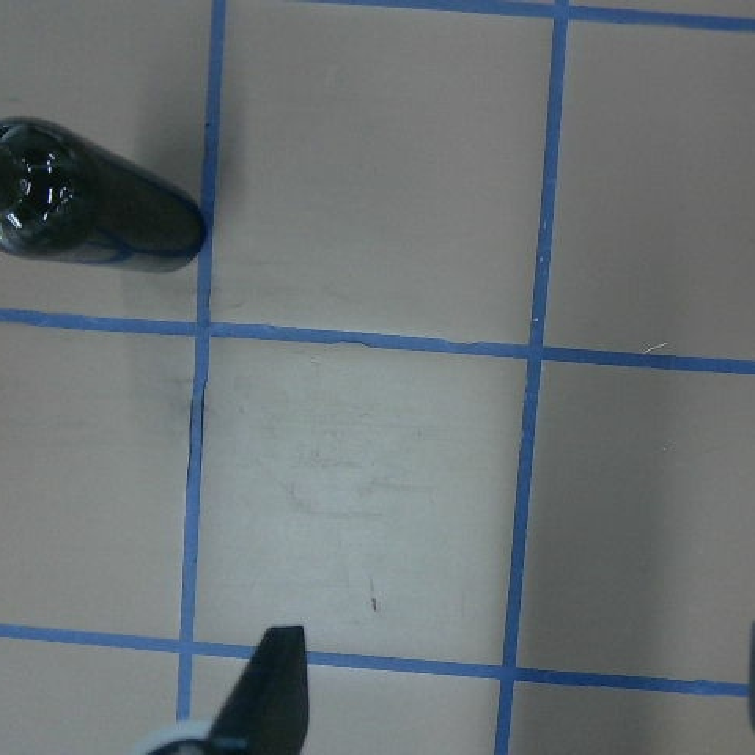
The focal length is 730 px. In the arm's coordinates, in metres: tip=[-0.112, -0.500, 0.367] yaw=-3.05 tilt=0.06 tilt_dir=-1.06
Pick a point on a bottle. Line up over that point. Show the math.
Bottle: at (44, 195)
Where the gripper would land: (496, 431)
Gap right in the image ≈ -0.220 m
Gap up in the image ≈ 0.138 m
Image right, in the arm's axes = (cos(yaw), sin(yaw)) = (cos(-3.05), sin(-3.05)) = (-0.996, -0.091)
Image up, in the arm's axes = (-sin(yaw), cos(yaw)) = (0.091, -0.996)
Move = gap right * image right + gap up * image up = -0.220 * (-0.996, -0.091) + 0.138 * (0.091, -0.996) = (0.232, -0.117) m
Goal = tip + move = (-0.112, -0.500) + (0.232, -0.117) = (0.120, -0.617) m
Length of the move = sqrt(0.232^2 + (-0.117)^2) = 0.260 m
Lined up before moving (within 0.02 m)? 0.260 >= 0.02, so no
